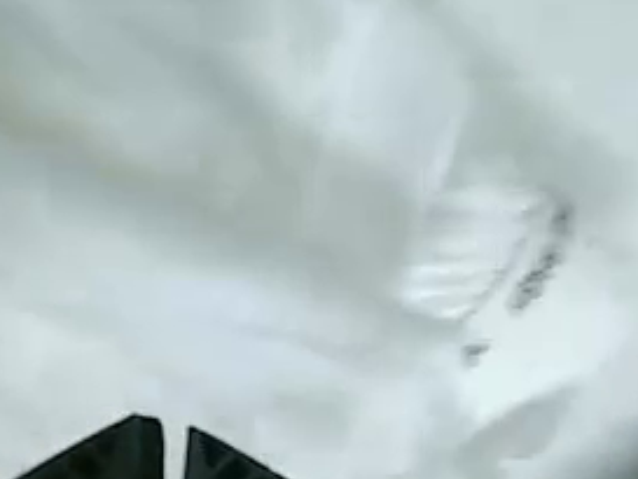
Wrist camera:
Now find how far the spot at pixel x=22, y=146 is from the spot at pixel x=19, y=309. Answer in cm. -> Around 3.2 centimeters.
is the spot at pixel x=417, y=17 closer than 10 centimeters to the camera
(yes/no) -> No.
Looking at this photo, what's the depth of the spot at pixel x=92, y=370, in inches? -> Roughly 8.0 inches.
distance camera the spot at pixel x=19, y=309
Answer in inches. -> Around 7.7 inches.
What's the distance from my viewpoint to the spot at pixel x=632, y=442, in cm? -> The spot at pixel x=632, y=442 sits about 21.7 centimeters away.
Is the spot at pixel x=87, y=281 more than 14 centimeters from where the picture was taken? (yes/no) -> Yes.
